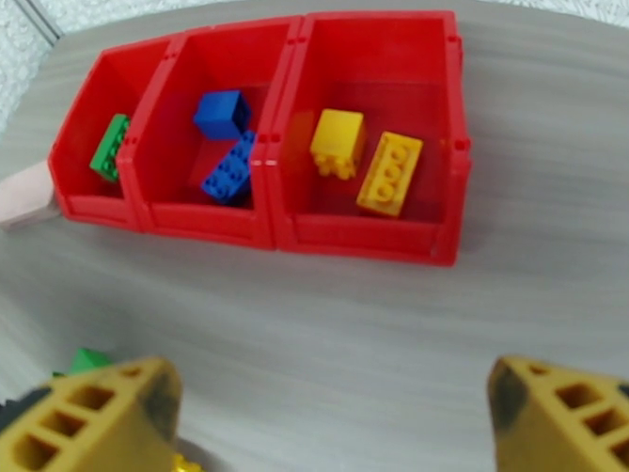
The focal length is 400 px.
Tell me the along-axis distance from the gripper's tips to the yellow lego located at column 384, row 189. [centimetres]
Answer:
About 19.5 cm along the axis.
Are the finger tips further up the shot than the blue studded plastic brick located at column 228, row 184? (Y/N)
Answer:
N.
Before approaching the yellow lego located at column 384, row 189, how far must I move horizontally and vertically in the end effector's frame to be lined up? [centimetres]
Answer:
It's 3.1 cm to the right and 4.6 cm down in the gripper's frame.
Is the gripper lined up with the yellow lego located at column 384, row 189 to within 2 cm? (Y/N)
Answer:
N
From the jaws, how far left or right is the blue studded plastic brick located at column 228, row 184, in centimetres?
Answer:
8.9 cm to the left, more or less.
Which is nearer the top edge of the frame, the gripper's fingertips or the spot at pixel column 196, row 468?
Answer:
The gripper's fingertips are closer to the top edge than the spot at pixel column 196, row 468.
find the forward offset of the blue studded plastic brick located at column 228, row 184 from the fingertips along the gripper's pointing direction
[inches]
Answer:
Looks like 8.4 in.
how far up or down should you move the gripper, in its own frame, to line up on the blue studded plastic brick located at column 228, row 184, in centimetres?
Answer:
The gripper should go 5.2 cm down.
